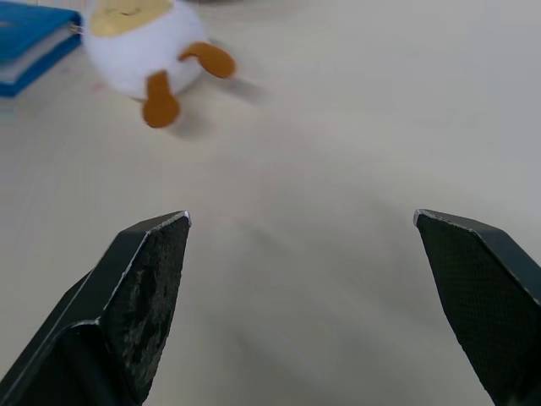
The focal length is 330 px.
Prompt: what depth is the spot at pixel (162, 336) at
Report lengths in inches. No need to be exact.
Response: Around 3 inches

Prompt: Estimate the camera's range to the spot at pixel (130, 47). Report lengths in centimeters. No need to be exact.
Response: Around 19 centimeters

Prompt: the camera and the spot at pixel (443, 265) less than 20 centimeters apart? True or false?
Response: True

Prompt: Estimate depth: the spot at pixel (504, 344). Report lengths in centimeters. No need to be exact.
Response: Around 6 centimeters

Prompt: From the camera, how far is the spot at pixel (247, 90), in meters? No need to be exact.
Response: Around 0.21 meters

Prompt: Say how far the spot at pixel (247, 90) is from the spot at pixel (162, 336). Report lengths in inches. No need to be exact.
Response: Around 7 inches

